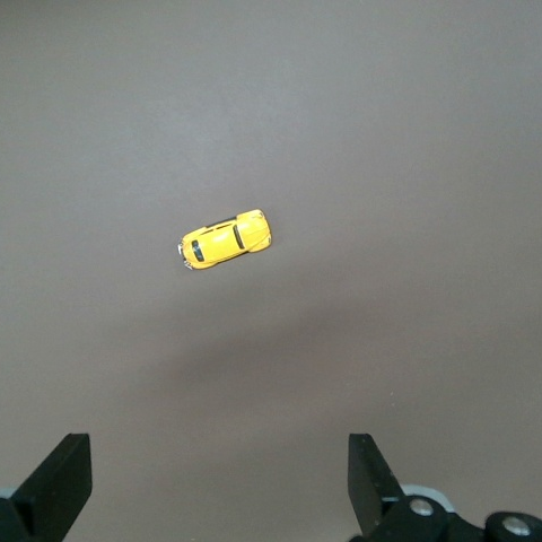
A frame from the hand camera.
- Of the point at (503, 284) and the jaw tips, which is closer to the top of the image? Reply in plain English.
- The point at (503, 284) is nearer the top of the image than the jaw tips.
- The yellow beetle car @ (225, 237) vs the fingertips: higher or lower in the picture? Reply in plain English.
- In the picture, the yellow beetle car @ (225, 237) appears higher than the fingertips.
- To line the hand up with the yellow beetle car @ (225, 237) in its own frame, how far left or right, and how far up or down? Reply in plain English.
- The sideways and vertical offset from the gripper's axis to the yellow beetle car @ (225, 237) is 1.7 centimetres left and 7.6 centimetres up.
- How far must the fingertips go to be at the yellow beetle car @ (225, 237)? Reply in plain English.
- Measured at the fingertips, my distance to the yellow beetle car @ (225, 237) is 35.6 centimetres.
